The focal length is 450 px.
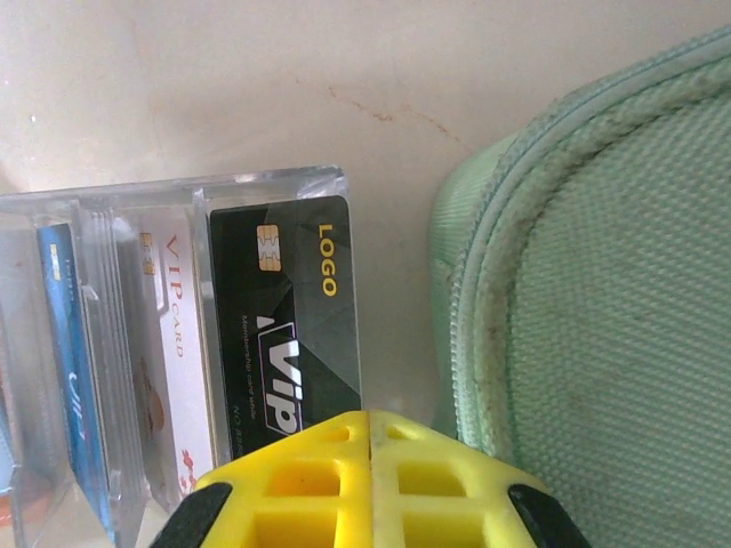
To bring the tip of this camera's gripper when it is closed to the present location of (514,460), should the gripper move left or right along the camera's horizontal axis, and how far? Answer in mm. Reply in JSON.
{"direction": "right", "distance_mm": 22}

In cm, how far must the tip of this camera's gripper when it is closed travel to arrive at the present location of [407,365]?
6.8

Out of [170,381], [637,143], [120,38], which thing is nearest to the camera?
[637,143]

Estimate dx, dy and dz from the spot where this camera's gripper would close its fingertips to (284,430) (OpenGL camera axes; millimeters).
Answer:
(-21, -6, -18)

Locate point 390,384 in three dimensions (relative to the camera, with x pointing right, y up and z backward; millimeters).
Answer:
(10, -40, -161)

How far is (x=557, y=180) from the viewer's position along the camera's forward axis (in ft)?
0.210

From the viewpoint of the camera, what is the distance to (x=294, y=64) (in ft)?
0.491

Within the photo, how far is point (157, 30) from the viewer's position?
0.150 m

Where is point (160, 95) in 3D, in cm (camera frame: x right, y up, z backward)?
(-6.9, 6.1, -15.2)

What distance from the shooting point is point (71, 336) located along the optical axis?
132 millimetres

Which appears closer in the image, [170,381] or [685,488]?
[685,488]

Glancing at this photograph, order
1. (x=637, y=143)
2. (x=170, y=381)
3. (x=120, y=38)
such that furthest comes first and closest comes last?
(x=120, y=38) → (x=170, y=381) → (x=637, y=143)

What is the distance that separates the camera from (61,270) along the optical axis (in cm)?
13.2

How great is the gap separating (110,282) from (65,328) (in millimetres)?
26

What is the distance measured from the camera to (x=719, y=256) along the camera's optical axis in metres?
0.066

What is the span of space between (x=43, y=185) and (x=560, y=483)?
181mm

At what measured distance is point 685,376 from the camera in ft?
0.226

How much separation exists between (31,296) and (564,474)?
173 millimetres

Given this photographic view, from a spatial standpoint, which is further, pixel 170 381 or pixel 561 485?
pixel 170 381

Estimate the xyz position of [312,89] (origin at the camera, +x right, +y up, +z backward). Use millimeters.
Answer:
(-17, 62, -150)

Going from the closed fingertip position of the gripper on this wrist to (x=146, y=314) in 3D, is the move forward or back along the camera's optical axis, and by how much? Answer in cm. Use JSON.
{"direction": "forward", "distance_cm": 2.8}

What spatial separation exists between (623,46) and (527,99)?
0.035 meters

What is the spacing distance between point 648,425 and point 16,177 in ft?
0.650

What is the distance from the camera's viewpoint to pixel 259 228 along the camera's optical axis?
10.7 centimetres

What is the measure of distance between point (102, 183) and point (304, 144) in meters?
0.073

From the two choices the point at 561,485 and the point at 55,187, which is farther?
the point at 55,187

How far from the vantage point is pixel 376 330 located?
0.159 meters
